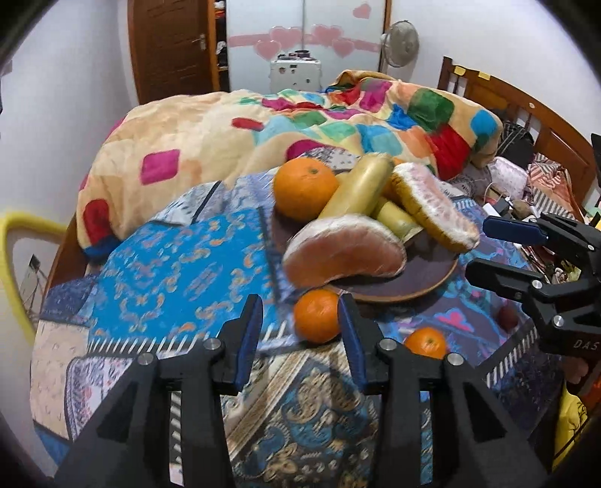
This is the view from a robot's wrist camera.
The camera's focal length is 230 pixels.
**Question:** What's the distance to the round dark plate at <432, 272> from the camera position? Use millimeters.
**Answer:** Approximately 180 millimeters.

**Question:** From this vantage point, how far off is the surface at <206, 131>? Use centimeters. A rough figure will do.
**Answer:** I'd say 46 centimeters.

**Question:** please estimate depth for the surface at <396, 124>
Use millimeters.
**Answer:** Its depth is about 617 millimeters.

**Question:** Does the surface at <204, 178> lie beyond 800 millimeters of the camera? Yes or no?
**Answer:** no

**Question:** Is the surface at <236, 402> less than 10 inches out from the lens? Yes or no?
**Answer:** yes

